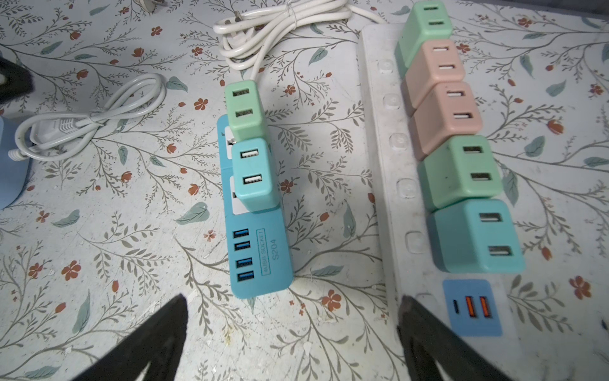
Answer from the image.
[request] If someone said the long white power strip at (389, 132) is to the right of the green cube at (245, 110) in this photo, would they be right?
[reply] Yes.
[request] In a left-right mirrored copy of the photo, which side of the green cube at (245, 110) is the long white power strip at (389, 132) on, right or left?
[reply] Left.
